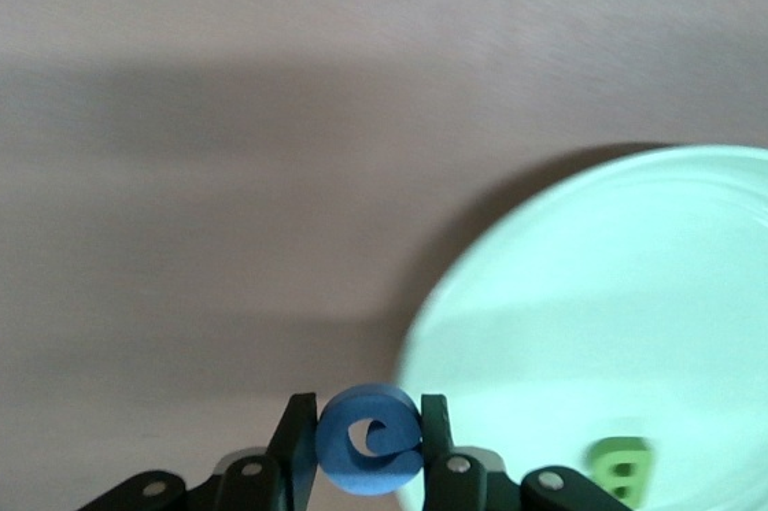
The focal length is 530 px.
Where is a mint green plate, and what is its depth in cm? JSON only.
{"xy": [674, 310], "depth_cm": 20.3}
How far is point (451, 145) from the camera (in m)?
0.183
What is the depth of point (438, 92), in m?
0.178
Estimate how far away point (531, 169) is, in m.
0.187
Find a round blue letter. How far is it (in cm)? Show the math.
Location: (368, 440)
Opposite edges: (365, 385), (371, 495)
Span in the image = √((371 - 365)² + (495 - 385)²) = 110 px
True span ≈ 3.1 cm
Distance = focal length · true span / span in the image = 530 · 3.1 / 110 = 14.9 cm
